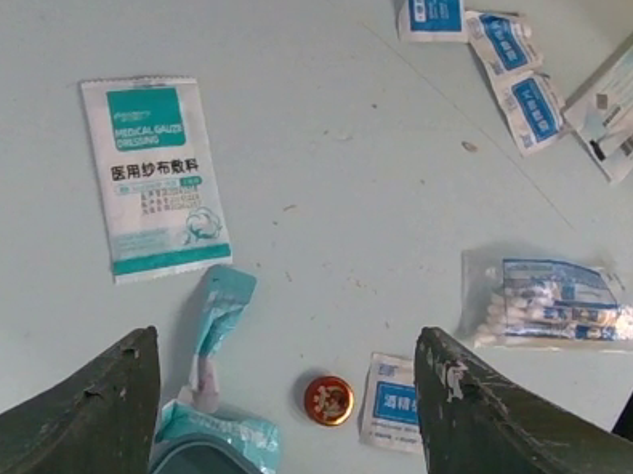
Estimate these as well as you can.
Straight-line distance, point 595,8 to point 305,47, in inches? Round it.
~9 inches
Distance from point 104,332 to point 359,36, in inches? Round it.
~9 inches
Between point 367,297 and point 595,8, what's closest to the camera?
Point 367,297
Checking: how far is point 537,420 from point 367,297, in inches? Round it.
~11 inches
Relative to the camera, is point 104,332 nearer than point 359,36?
Yep
